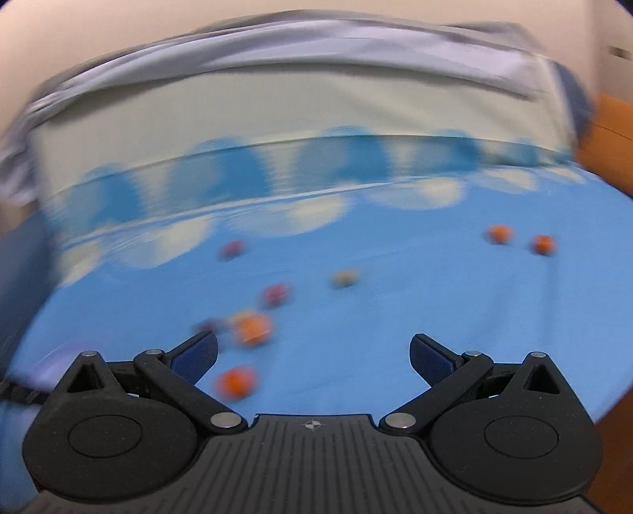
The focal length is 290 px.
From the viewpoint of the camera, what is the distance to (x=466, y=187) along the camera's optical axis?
64.9cm

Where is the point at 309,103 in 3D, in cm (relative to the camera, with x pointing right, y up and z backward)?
(-1.2, 36.4, -59.7)

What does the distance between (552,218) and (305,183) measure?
591 millimetres

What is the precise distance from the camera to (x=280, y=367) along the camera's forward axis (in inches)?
12.66

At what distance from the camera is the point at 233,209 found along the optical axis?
2.122 feet

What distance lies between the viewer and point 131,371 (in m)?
0.078

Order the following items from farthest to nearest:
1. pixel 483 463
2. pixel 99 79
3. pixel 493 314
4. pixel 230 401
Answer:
pixel 99 79 → pixel 493 314 → pixel 230 401 → pixel 483 463

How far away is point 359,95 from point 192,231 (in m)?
0.492

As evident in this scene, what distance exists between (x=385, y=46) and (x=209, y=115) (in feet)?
1.464

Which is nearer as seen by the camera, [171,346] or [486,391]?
[486,391]

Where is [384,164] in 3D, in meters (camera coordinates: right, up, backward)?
(0.171, 0.248, -0.688)

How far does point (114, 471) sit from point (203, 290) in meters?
0.443

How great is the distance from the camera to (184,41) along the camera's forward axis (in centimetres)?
49.1

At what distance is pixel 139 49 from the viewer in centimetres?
47.3

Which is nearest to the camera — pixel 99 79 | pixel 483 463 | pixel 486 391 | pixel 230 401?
pixel 483 463

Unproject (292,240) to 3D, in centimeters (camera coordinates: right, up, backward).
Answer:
(-4.1, 4.5, -53.9)

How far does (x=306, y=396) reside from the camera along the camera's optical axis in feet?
0.945

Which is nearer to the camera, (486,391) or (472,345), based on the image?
(486,391)

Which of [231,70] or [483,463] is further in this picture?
[231,70]

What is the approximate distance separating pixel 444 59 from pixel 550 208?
0.468 meters

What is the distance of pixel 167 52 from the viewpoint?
45.8 cm

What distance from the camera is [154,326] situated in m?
0.396

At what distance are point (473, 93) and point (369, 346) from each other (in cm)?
75.5
